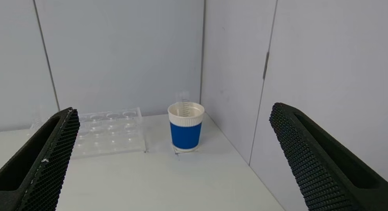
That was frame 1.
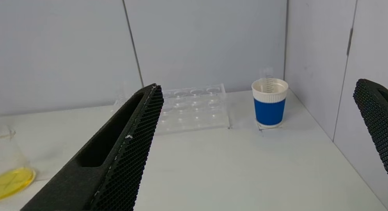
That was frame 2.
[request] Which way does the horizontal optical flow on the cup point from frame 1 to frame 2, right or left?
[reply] right
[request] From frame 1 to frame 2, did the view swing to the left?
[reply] yes
